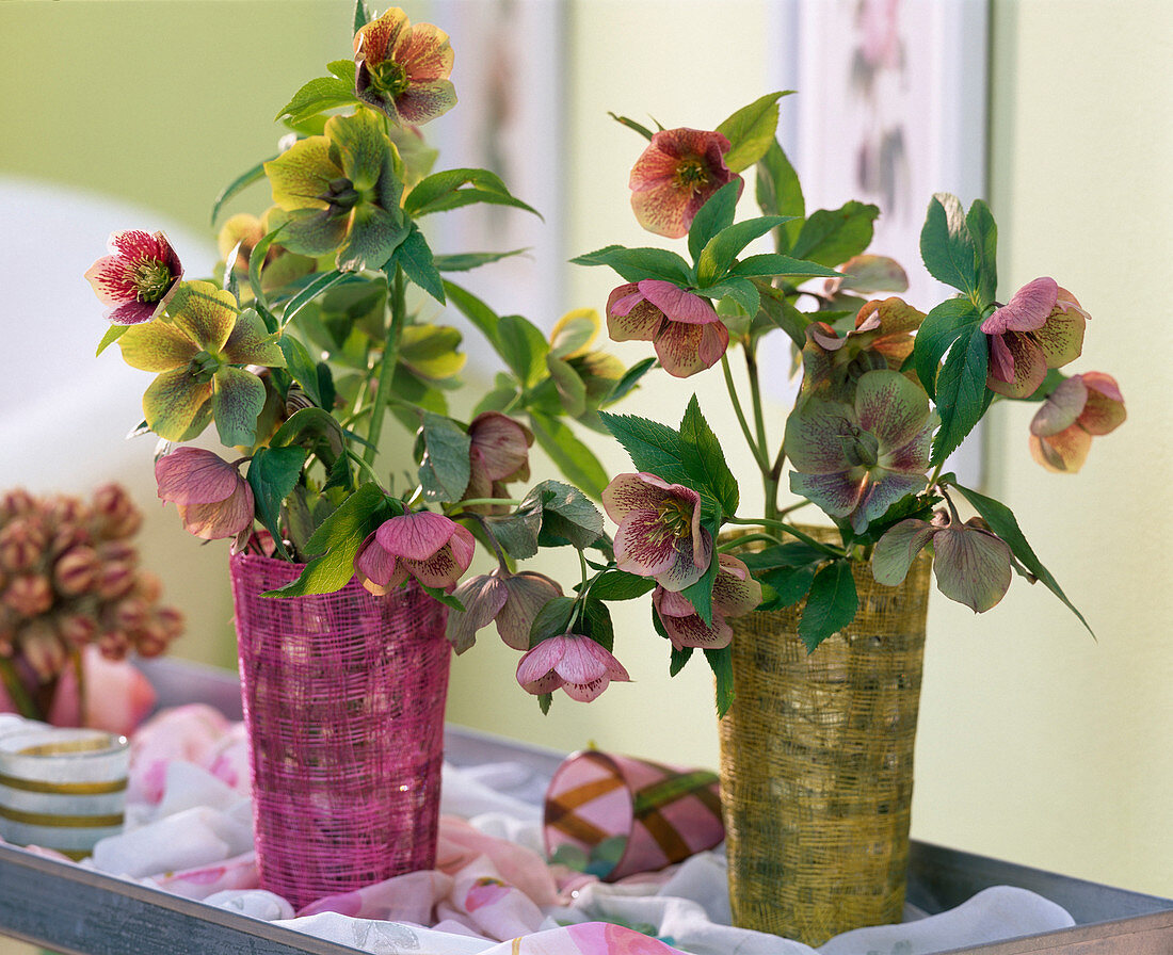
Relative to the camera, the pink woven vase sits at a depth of 87.2cm.
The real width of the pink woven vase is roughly 9.2cm.
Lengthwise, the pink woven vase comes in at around 15.6cm.
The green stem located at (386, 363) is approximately 0.7cm in width.
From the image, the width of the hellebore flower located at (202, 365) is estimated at 7.1cm.
